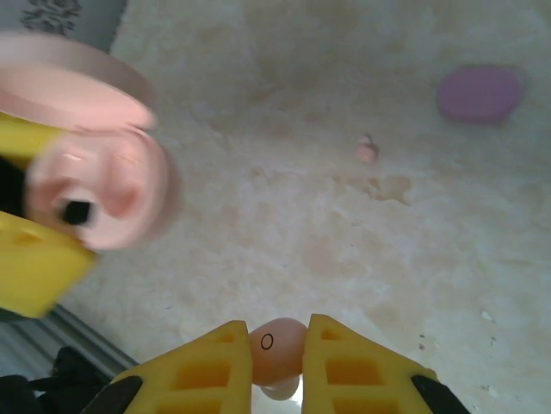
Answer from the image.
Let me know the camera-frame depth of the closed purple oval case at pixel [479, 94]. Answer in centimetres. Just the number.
27.3
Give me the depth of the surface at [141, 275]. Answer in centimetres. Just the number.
43.6
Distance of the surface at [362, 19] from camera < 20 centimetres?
no
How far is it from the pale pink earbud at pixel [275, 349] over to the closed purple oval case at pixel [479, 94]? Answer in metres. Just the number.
0.281
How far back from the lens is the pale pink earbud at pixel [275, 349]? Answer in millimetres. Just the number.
89
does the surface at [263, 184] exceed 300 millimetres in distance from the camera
yes
